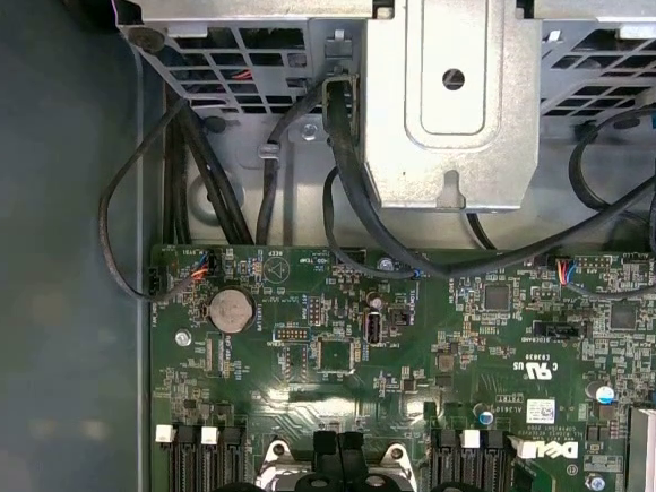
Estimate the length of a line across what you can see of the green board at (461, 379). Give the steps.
Physical span ≈ 22.7 cm
Edges: (152, 328), (629, 408)
Apparent span = sqrt((629 - 152)^2 + (408 - 328)^2) = 484 px
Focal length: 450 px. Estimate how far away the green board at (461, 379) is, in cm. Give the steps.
Depth = focal length * physical span / apparent span = 450 * 22.7 / 484 = 21.1 cm
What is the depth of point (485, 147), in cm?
12.4
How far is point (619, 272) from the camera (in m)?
0.204
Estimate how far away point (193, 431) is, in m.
0.198
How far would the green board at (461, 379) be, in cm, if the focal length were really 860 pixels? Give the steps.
Depth = focal length * physical span / apparent span = 860 * 22.7 / 484 = 40.3 cm
